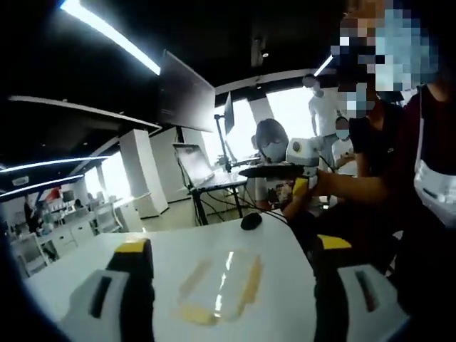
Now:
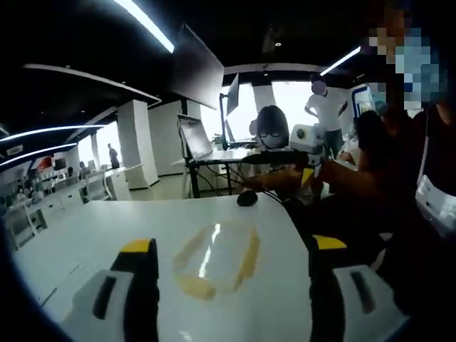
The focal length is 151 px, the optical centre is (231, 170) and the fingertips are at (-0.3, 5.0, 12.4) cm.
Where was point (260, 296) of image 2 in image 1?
[262, 321]
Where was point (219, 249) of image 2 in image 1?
[223, 276]
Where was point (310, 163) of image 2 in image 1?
[304, 174]
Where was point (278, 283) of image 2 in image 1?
[281, 307]
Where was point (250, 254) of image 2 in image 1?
[253, 278]
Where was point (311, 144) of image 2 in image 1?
[307, 157]
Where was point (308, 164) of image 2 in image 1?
[302, 175]
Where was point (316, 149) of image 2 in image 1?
[312, 161]
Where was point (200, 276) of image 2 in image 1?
[202, 305]
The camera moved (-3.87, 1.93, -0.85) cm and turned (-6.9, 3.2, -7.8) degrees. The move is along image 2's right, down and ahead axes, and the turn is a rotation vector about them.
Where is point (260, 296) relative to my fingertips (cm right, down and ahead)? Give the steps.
Same point in image 1: (262, 321)
Lens distortion: too large to triangulate
Estimated depth ~ 17.3 cm
Right of the camera ~ 4.6 cm
Down from the camera ~ 19.8 cm
Offset = (right, down, depth) - fingertips = (4.6, 19.8, 17.3) - (-0.3, 5.0, 12.4) = (4.9, 14.8, 4.9) cm
Between the fingers? no
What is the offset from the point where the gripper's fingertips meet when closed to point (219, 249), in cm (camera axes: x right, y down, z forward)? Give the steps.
Same point in image 1: (223, 276)
Lens distortion: too large to triangulate
Estimated depth ~ 30.7 cm
Right of the camera ~ -2.6 cm
Down from the camera ~ 17.7 cm
Offset = (right, down, depth) - fingertips = (-2.6, 17.7, 30.7) - (-0.3, 5.0, 12.4) = (-2.3, 12.7, 18.3) cm
Between the fingers? no
